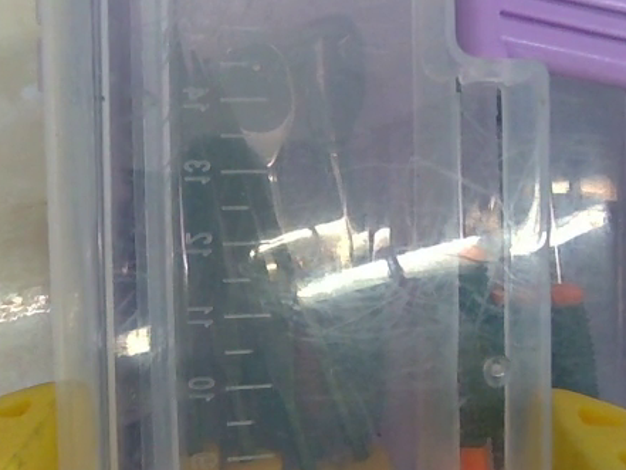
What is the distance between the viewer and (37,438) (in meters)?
0.079

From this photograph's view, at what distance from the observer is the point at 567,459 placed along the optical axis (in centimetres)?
8.4

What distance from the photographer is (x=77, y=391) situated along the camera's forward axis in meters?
0.090

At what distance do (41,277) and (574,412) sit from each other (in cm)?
16.4

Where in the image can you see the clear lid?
[281,83]

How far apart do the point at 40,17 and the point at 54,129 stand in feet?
0.123

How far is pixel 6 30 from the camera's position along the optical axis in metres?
0.177

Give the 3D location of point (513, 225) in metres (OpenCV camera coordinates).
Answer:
(0.037, -0.002, 0.104)

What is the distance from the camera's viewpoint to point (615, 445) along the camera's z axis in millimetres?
75

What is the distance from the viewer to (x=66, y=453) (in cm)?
8.5

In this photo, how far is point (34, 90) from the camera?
180 millimetres

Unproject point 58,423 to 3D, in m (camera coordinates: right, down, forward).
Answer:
(-0.039, 0.029, 0.085)

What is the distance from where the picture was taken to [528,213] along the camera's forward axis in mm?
104
